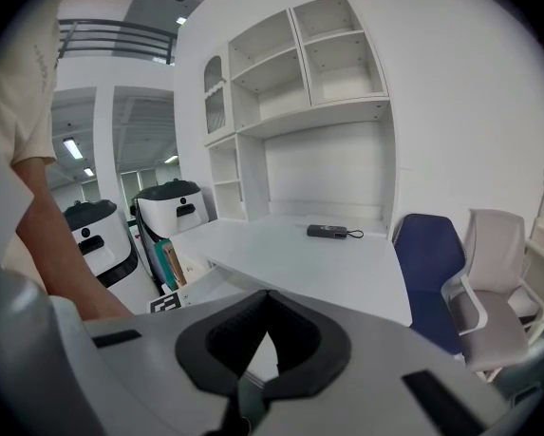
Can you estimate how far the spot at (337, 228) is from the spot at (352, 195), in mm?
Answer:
278
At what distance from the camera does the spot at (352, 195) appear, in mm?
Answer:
707
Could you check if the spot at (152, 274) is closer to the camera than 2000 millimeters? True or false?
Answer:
true
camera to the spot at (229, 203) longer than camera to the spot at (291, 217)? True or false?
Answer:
true
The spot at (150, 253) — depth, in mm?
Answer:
996
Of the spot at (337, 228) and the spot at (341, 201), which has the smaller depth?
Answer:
spot at (337, 228)
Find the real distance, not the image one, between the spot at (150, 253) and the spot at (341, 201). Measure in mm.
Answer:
1514
